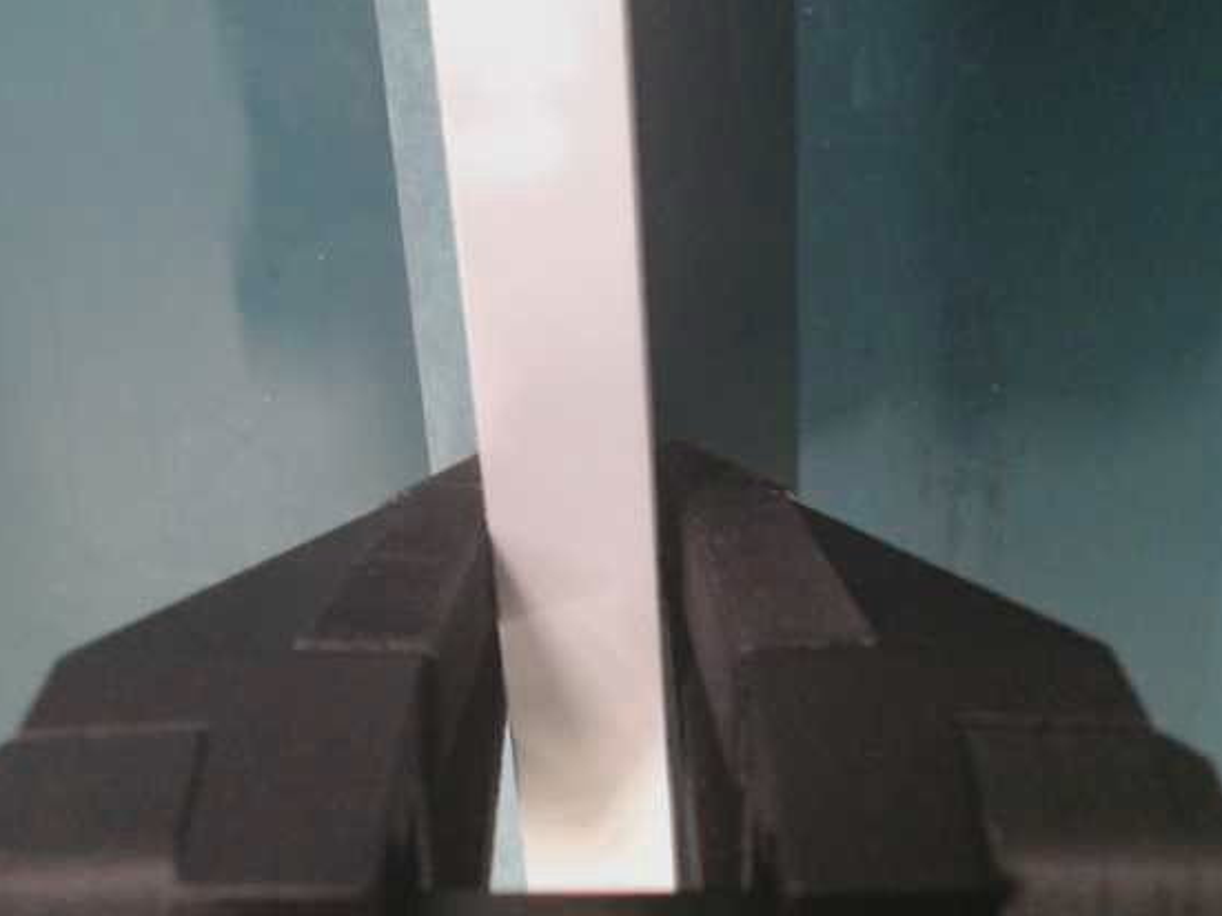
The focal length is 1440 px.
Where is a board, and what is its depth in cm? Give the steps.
Location: (535, 185)
Edges: (468, 375), (645, 365)
Apparent size = √((645 - 468)² + (375 - 365)²) = 177 px
Actual size ≈ 1.5 cm
Depth = focal length × actual size / apparent size = 1440 × 1.5 / 177 = 12.2 cm
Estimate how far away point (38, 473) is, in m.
0.18
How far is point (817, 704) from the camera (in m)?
0.08
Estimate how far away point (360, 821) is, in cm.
7.4
